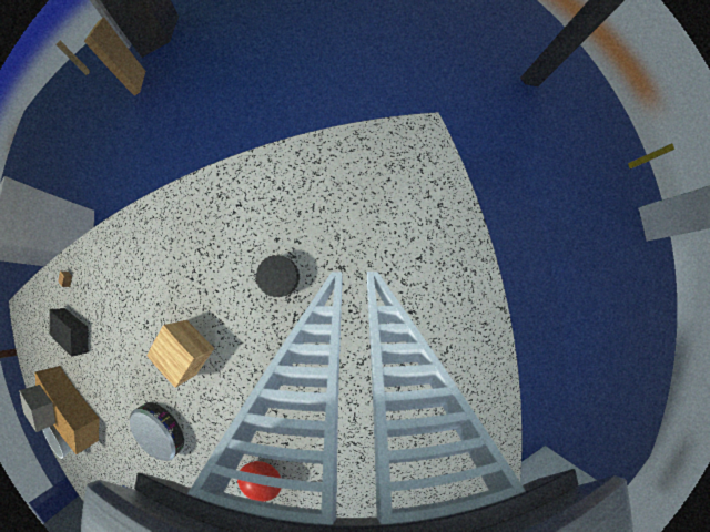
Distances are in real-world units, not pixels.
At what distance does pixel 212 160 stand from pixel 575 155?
90.32 inches

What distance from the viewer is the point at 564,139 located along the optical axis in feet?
3.94

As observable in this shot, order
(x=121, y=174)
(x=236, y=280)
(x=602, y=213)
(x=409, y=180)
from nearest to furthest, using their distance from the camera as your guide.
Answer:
(x=236, y=280), (x=409, y=180), (x=121, y=174), (x=602, y=213)

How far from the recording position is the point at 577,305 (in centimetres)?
109.7

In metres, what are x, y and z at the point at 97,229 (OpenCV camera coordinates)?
(-0.413, -0.058, 0.250)

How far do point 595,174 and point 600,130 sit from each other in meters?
0.73

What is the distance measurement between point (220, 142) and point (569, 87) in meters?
2.88

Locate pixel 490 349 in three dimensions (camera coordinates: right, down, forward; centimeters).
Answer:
(17.4, 10.7, 27.9)

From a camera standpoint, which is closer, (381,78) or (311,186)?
(311,186)

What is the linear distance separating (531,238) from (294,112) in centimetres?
137.1

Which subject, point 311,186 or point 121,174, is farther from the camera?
point 121,174

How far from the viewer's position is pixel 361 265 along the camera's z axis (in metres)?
0.28

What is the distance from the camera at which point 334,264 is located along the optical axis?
274 millimetres

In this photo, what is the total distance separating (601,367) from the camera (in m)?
1.09

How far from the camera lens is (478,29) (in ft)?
4.11

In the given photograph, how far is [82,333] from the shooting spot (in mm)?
221

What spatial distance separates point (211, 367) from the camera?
0.25 m
